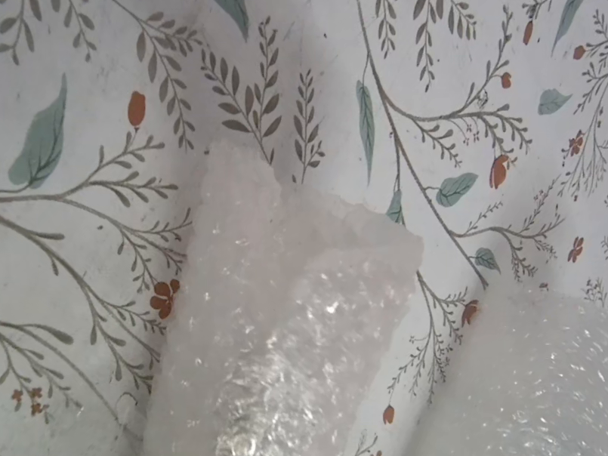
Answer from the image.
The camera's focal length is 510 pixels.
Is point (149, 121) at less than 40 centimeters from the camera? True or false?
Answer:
True.
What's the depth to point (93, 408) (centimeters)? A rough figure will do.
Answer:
17 centimeters from the camera.
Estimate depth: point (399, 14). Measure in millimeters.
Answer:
It's 233 millimeters away.
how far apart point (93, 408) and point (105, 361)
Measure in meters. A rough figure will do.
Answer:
~0.02 meters
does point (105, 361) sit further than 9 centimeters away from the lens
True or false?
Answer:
True.
